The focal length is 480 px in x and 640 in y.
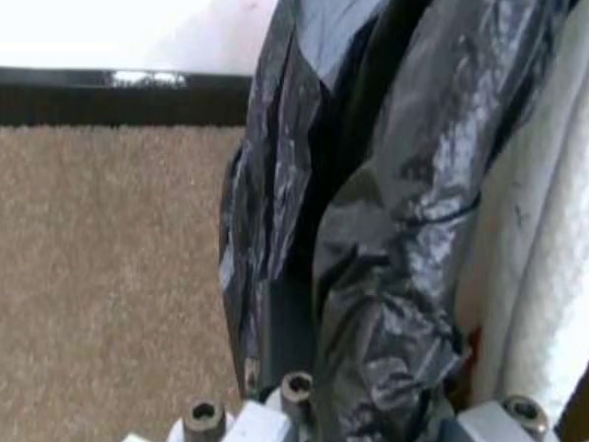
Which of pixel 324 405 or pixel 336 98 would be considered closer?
pixel 324 405

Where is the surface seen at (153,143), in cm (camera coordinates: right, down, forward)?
(-12.4, -5.0, 42.4)

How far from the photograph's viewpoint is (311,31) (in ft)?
0.385

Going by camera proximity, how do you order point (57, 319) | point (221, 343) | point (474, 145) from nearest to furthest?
point (474, 145) < point (57, 319) < point (221, 343)

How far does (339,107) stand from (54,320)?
12.59 inches

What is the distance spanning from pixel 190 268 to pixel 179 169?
6.9cm

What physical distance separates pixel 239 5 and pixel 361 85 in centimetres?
26.5

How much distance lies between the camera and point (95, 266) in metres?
0.376

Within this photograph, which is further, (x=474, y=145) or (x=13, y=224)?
(x=13, y=224)

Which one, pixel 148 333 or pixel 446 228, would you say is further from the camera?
pixel 148 333

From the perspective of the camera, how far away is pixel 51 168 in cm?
38.0

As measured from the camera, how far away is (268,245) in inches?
4.79

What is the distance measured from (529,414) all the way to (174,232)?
0.355m

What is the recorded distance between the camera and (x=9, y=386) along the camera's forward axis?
0.330 meters

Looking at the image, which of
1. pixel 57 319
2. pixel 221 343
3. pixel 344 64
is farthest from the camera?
pixel 221 343

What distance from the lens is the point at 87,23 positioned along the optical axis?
1.060ft

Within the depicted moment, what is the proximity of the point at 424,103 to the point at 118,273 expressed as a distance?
34.7 centimetres

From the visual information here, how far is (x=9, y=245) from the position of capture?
13.87 inches

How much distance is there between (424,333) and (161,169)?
1.218ft

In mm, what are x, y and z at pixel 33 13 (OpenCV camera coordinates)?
(-164, -97, 305)

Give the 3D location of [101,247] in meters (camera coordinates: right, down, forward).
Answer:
(-0.155, 0.016, 0.382)

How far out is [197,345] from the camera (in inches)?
15.68

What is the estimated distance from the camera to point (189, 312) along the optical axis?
1.318 ft
